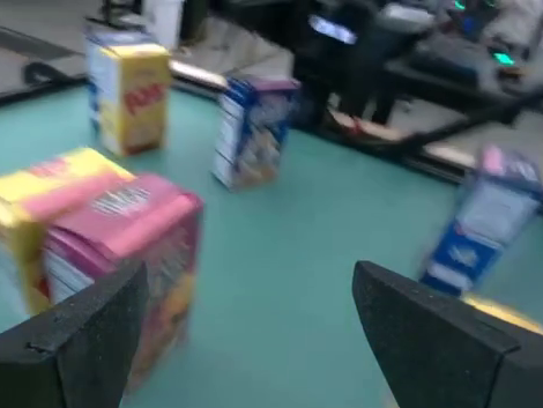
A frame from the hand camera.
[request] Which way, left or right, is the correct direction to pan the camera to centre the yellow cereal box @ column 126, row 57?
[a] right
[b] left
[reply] b
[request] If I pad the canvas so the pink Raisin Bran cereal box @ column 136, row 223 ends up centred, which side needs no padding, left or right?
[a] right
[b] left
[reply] a
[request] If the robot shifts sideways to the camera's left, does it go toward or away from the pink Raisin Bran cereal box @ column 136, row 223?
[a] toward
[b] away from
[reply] a
